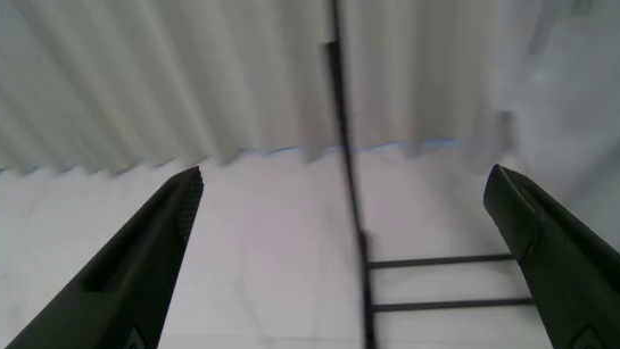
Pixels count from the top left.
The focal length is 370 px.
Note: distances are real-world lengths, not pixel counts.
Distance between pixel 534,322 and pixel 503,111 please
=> 0.60 meters
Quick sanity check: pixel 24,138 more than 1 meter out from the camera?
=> yes
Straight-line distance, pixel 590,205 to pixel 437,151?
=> 0.94 meters
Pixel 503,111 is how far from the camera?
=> 0.67 meters
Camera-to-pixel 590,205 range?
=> 0.56 meters
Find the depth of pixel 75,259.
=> 1.34 meters
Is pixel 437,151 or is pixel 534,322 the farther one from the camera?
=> pixel 437,151
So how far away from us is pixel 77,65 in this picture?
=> 1.34 meters
